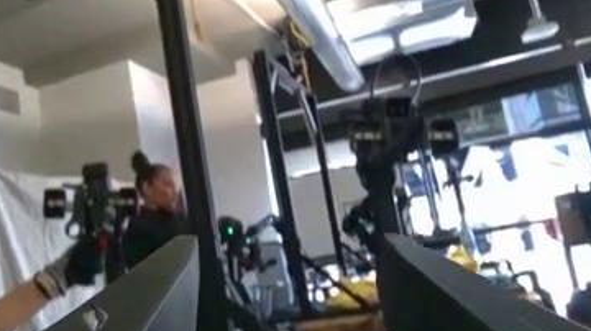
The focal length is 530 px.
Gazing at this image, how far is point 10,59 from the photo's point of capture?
4.172m

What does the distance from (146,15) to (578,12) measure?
3.611 m

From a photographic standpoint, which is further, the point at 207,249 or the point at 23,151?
the point at 23,151

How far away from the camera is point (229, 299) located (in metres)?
0.803

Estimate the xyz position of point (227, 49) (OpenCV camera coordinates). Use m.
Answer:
(-0.605, -1.005, 4.636)

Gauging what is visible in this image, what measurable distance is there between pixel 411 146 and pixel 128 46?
3832 millimetres

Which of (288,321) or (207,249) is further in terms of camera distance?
(288,321)

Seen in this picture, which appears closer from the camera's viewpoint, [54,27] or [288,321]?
[288,321]

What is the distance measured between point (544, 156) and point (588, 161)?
32.9 cm

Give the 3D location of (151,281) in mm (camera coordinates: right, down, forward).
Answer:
(-22, 18, 79)

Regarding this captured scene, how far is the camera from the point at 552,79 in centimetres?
476.3

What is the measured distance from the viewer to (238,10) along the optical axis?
4.247m

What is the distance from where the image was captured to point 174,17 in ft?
2.820

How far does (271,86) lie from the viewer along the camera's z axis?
2.378 m

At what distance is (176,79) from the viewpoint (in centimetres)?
84.6

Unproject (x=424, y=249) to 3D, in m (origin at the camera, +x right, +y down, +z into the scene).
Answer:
(0.023, 0.015, 0.099)

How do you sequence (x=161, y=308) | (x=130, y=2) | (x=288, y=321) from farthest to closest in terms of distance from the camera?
1. (x=130, y=2)
2. (x=288, y=321)
3. (x=161, y=308)

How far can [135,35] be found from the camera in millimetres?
4210

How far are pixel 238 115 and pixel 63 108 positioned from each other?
1424 mm

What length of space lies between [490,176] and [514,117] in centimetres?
57.1

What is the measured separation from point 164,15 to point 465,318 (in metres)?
0.865

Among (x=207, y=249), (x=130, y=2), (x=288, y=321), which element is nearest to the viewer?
(x=207, y=249)

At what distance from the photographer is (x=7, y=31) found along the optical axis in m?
3.831
